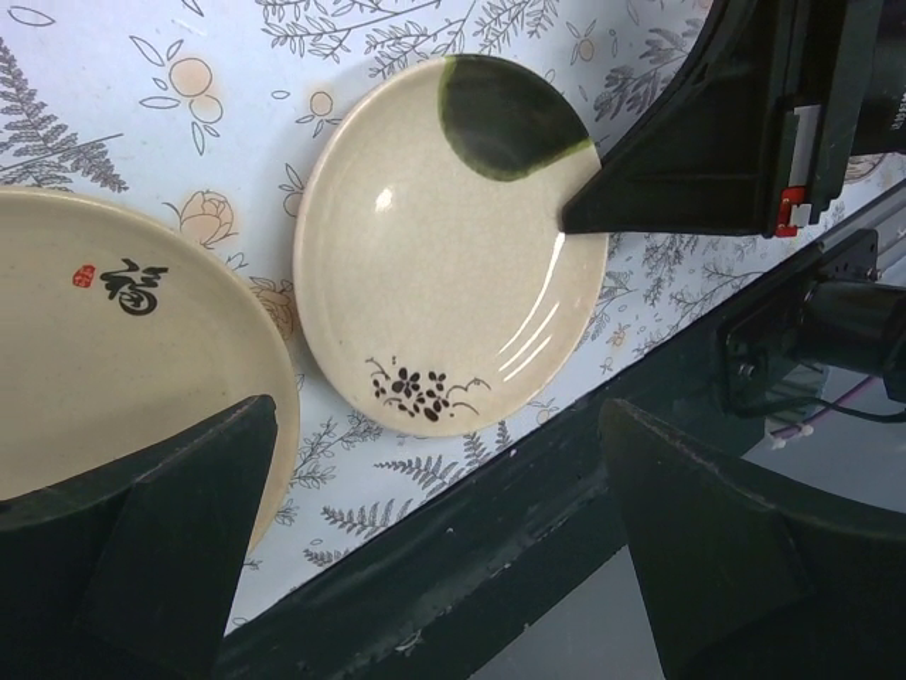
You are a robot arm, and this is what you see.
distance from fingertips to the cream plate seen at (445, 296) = 9.9 cm
